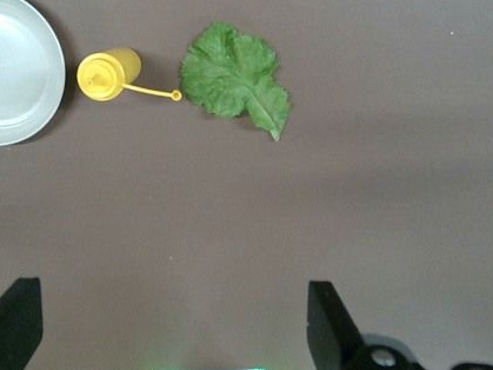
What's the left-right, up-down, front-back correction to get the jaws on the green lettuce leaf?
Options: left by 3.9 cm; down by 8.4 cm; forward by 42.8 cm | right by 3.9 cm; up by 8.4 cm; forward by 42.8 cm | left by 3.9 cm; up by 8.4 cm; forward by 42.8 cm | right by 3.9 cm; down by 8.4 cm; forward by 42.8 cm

right by 3.9 cm; up by 8.4 cm; forward by 42.8 cm

